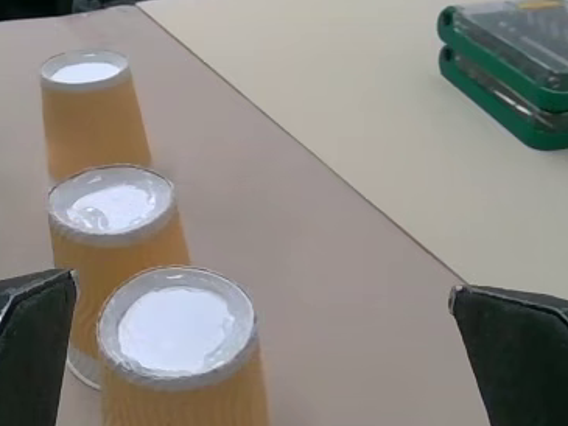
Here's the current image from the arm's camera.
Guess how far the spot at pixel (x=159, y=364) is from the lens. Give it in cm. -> Approximately 17.8 centimetres.
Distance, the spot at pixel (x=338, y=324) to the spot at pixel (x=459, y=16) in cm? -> Approximately 34.6 centimetres.
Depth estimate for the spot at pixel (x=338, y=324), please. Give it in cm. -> Approximately 31.5 centimetres.
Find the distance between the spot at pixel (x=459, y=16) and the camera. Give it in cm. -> Approximately 55.2 centimetres.
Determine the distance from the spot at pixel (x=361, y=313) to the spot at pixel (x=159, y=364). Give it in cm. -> Approximately 16.4 centimetres.
